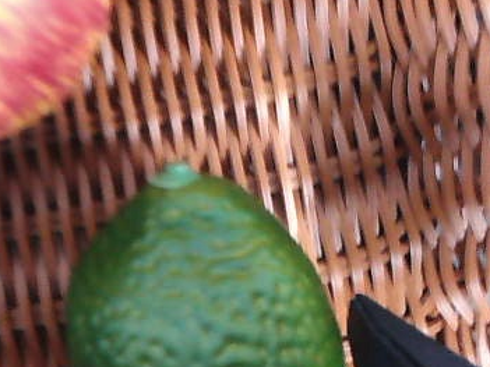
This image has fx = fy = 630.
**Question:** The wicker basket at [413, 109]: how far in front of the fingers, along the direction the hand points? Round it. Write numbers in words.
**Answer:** Two inches.

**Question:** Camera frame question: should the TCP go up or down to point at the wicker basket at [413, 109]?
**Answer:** Up.

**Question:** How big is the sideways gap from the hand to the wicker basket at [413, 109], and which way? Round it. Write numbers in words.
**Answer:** Right by two inches.

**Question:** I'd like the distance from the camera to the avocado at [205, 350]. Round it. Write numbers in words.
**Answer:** Four inches.

